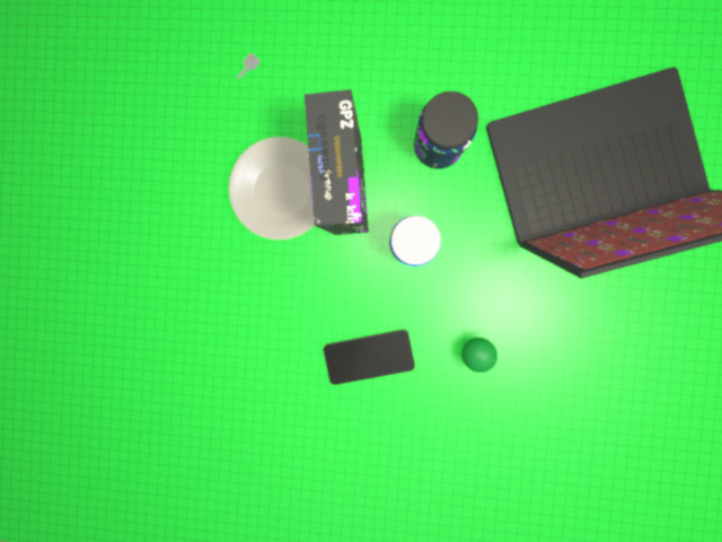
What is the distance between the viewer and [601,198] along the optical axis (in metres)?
0.64

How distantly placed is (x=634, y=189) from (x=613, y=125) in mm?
107

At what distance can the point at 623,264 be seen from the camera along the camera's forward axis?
465 millimetres

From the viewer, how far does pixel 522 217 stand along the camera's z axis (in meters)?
0.65

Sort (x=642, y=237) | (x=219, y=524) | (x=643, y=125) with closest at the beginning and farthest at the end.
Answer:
(x=642, y=237)
(x=643, y=125)
(x=219, y=524)

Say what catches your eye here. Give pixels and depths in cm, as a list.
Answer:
- phone (369, 357): 67.5 cm
- plate (273, 189): 68.1 cm
- jar (414, 241): 57.3 cm

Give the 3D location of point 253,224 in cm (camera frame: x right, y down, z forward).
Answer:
(-18.3, -8.0, 67.2)

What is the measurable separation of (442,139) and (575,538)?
0.69 meters

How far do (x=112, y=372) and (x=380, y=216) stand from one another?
55.8 cm

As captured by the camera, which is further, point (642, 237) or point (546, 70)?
point (546, 70)

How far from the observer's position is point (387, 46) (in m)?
0.67

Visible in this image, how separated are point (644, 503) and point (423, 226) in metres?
0.60

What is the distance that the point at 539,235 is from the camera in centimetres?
64.7

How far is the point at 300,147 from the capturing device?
661mm

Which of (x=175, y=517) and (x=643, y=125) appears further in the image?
(x=175, y=517)

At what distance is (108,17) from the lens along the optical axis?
0.69 meters

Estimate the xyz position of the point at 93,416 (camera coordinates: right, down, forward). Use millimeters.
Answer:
(-488, 264, 720)

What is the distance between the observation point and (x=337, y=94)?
0.48 metres
